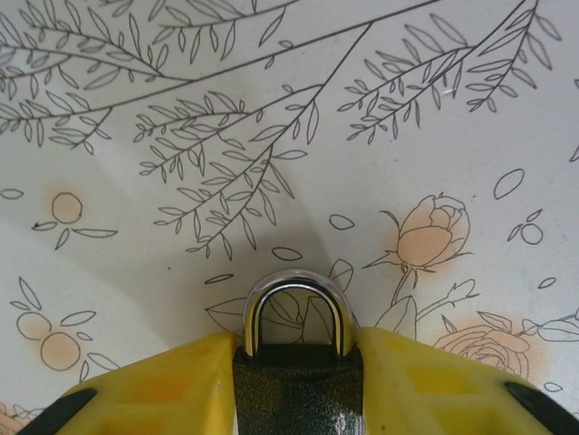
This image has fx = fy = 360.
Distance, the dark padlock seen at (297, 386) to pixel (265, 333)?
Answer: Approx. 1.6 cm.
depth check: the dark padlock seen at (297, 386) beyond pixel (474, 377)?
Answer: Yep.
At what distance from the camera does pixel (86, 416) appear?
Answer: Approx. 5.7 cm.
Pixel (120, 93): less than 17 cm from camera?
Answer: Yep.
